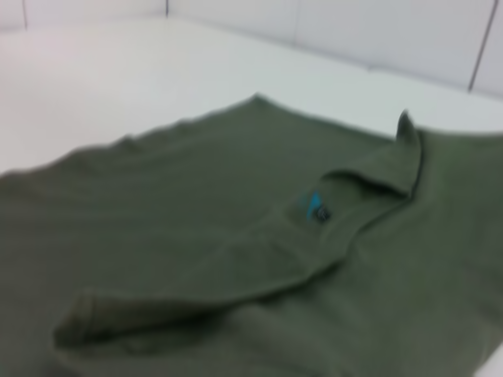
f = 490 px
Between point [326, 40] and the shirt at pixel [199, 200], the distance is 689 millimeters.
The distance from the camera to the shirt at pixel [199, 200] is 443 millimeters.
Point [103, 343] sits 291 millimeters from the camera.
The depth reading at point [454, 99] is 827 millimeters.
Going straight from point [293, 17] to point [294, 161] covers 621 millimeters.
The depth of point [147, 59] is 883 millimeters.
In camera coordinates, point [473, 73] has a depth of 865 millimeters.
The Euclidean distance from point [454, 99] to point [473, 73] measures 79 millimeters.
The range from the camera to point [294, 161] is 532 millimeters.
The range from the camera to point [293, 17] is 1055 millimeters.
